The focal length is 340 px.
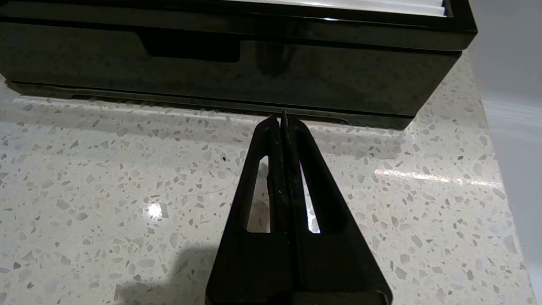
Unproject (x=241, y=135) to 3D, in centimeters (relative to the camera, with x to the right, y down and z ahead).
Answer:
(-1.5, -0.9, 17.7)

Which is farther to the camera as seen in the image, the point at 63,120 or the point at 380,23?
the point at 63,120

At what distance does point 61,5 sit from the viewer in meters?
0.125

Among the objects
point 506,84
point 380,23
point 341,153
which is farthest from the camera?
point 506,84

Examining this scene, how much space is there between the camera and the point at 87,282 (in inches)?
5.49

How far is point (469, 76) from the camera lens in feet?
0.682

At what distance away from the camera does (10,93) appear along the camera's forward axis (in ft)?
0.600

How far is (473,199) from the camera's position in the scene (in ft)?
0.554

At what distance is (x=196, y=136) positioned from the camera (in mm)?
176

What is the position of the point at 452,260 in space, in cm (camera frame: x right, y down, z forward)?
(8.0, 4.7, 15.4)

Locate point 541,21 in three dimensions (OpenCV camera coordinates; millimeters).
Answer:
(215, -105, 279)

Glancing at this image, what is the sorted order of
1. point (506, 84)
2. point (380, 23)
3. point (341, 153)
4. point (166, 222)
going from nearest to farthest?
point (380, 23)
point (166, 222)
point (341, 153)
point (506, 84)

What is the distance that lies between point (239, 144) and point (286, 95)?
0.035 metres

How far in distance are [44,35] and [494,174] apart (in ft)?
0.730

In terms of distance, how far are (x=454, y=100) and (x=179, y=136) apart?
15.6 cm

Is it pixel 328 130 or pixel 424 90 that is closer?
pixel 424 90

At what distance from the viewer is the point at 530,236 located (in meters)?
0.309

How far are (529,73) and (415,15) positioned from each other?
0.875 feet

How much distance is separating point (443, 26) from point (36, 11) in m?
0.157

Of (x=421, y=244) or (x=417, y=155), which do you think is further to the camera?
(x=417, y=155)

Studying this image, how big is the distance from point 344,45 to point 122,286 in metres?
0.134

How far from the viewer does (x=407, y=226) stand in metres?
0.160

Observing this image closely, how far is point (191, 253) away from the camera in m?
0.148
